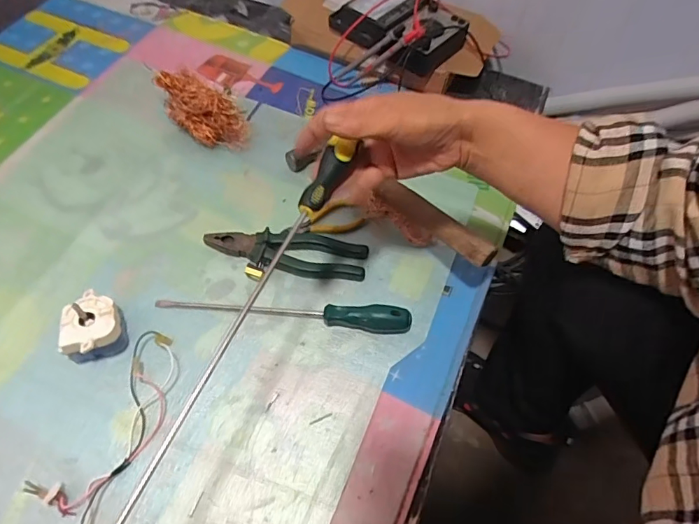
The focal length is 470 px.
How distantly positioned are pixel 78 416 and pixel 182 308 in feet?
0.493

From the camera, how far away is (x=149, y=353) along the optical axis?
49.6 centimetres

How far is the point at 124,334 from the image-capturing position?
0.510m

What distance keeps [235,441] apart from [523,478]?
1.608 feet

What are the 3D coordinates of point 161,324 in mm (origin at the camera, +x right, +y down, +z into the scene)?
(-213, 70, 517)

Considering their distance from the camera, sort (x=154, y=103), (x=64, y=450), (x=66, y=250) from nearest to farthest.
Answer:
(x=64, y=450) < (x=66, y=250) < (x=154, y=103)

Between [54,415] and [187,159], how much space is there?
0.347 m

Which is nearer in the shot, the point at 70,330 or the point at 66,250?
the point at 70,330

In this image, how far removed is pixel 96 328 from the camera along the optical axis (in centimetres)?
47.0

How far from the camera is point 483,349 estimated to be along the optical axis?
0.809m

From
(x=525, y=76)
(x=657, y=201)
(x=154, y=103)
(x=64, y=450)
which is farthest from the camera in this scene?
(x=525, y=76)

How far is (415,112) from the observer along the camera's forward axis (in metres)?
0.374

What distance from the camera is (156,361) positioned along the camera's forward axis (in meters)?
0.494

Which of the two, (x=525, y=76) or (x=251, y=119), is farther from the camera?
(x=525, y=76)

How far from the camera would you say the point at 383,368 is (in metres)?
0.506

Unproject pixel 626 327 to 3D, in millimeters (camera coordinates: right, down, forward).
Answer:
(249, 60, 438)

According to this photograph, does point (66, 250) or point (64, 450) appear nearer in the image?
point (64, 450)

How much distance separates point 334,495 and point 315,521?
1.10 inches

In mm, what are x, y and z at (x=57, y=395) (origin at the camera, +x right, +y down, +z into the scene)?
(-309, 141, 477)

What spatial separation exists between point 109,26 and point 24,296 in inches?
19.14

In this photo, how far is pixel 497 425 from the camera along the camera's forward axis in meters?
0.710

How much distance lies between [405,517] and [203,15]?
0.791m

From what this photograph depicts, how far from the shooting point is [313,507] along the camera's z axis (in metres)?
0.441
